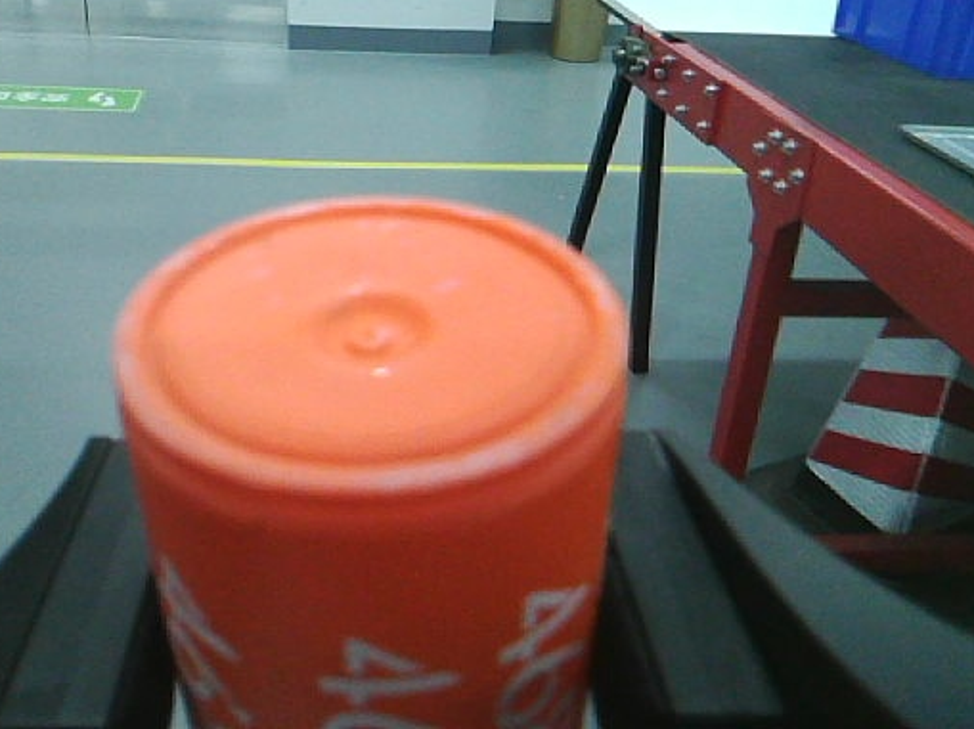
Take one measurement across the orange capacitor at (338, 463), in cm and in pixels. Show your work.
Actual span ≈ 4.0 cm
Opposite edges: (132, 463), (617, 463)
Span in the image = 617 - 132 = 485 px
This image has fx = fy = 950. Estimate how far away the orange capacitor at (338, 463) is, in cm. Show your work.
Depth = focal length * actual span / span in the image = 950 * 4.0 / 485 = 7.8 cm
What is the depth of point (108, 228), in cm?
267.3
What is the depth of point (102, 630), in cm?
7.9
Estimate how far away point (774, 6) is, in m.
2.00
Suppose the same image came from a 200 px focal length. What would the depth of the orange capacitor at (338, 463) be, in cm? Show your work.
Depth = focal length * actual span / span in the image = 200 * 4.0 / 485 = 1.6 cm
